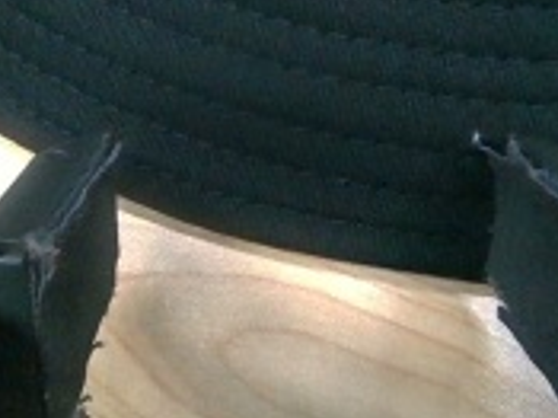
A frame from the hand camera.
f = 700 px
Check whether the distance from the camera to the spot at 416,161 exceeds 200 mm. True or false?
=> false
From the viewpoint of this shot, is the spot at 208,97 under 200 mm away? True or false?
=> true
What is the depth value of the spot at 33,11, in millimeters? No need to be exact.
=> 121 mm
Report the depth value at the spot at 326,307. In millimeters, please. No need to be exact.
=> 116 mm
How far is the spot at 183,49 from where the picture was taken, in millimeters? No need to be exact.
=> 115 mm
